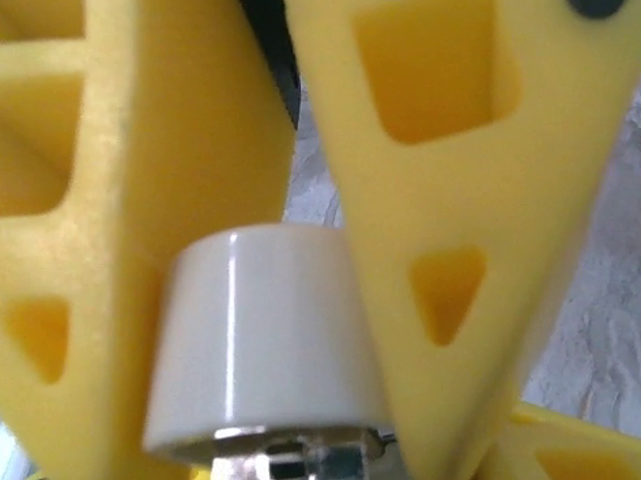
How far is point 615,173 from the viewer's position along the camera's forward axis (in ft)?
0.988

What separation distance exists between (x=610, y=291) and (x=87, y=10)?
0.884 feet

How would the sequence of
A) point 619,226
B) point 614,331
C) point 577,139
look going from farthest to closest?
point 619,226 → point 614,331 → point 577,139

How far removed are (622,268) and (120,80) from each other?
0.277 m

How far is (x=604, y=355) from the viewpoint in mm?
233

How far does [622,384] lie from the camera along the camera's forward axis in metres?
0.223

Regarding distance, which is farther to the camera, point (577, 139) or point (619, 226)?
point (619, 226)

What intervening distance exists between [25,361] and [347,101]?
30 millimetres

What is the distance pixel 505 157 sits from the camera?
0.034 meters

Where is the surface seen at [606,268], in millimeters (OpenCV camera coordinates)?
(147, 15, 261)

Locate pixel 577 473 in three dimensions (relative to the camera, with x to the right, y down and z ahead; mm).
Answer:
(35, 32, 71)

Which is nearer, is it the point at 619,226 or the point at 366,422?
the point at 366,422

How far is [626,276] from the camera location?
0.256 m

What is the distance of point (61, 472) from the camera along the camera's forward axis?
4.1cm

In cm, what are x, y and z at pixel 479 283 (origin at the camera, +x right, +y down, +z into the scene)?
(1.1, 0.3, 3.5)

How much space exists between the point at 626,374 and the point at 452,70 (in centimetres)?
23.5

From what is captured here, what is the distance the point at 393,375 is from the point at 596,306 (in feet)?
0.826

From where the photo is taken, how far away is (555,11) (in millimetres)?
34

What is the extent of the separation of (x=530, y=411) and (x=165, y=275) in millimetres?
62

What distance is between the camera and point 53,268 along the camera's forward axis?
0.041 metres

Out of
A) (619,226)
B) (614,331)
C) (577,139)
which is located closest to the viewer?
(577,139)

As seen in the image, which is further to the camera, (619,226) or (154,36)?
(619,226)

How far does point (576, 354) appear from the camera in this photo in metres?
0.237
